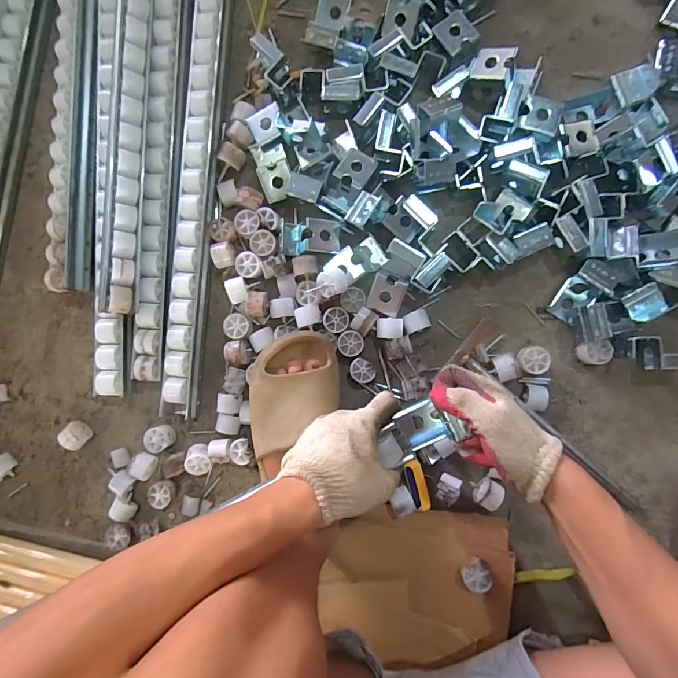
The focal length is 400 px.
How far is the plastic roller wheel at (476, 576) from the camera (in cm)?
50.5
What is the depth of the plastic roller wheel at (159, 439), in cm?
56.5
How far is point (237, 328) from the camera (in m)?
0.547
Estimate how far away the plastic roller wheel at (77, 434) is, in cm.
57.3
